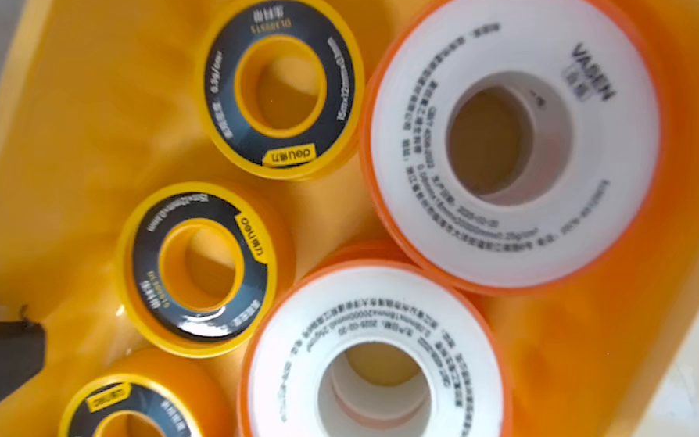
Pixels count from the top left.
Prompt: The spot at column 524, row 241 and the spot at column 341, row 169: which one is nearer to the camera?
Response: the spot at column 524, row 241

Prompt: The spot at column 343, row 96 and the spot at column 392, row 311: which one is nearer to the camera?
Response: the spot at column 392, row 311

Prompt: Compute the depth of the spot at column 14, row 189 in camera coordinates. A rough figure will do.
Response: about 15 cm

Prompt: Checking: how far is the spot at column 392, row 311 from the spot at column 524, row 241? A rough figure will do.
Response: about 4 cm

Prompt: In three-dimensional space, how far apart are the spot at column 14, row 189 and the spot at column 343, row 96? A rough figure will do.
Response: about 9 cm

